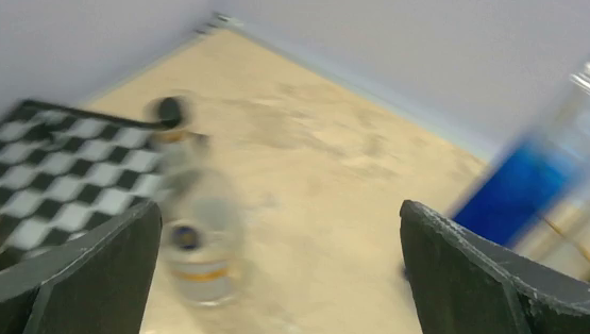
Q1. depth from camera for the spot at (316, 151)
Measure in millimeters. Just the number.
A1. 658

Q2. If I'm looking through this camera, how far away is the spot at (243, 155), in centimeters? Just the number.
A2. 65.1

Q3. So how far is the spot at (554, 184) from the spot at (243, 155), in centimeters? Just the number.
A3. 38.7

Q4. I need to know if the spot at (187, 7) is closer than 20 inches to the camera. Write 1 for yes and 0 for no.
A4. 0

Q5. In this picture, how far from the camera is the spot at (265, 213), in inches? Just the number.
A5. 23.1

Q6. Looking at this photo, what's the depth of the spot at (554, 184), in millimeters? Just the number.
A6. 406

